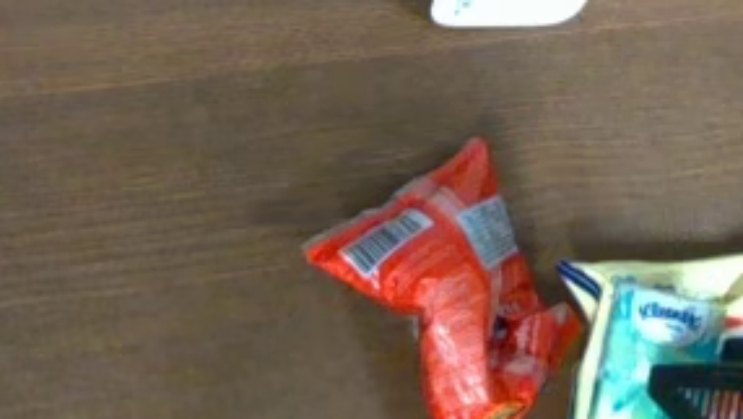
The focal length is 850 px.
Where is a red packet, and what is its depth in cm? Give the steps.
Pixel: (422, 253)
Edge pixels: (393, 197), (523, 410)
Apparent span = sqrt((523 - 393)^2 + (410 - 197)^2) = 250 px
Physical span: about 12.5 cm
Distance from the camera = focal length * physical span / apparent span = 850 * 12.5 / 250 = 42.5 cm
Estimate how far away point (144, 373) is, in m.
0.413
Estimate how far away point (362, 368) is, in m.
0.442
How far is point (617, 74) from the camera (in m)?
0.512
